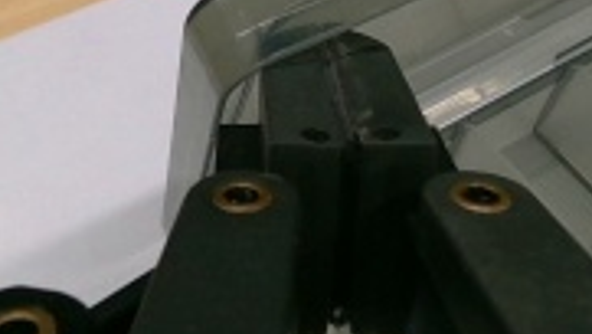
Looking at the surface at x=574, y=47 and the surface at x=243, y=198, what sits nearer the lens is the surface at x=243, y=198.
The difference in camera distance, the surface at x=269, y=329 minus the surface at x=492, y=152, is -20.5 centimetres.
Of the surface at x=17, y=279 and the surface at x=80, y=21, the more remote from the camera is the surface at x=80, y=21.
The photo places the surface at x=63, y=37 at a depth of 30.0 centimetres.
